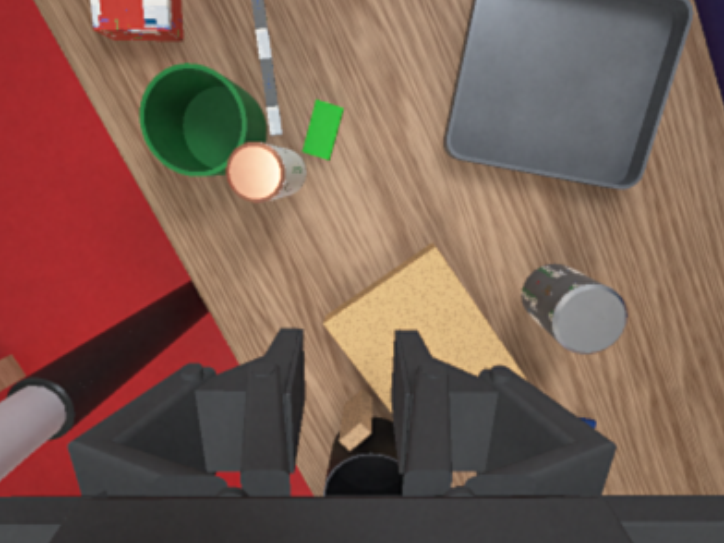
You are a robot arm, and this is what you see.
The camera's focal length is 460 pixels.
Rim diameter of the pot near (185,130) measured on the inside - 0.094 meters
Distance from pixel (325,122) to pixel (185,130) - 0.162 meters
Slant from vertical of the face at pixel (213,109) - 90 deg
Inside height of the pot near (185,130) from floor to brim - 0.089 meters
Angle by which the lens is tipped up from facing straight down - 12 deg
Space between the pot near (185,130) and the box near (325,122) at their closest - 0.044 meters
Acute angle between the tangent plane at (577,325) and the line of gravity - 90 deg
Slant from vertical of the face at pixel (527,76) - 90 deg
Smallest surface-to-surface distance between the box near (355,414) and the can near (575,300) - 0.223 meters
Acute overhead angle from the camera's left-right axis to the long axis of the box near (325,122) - 73 deg
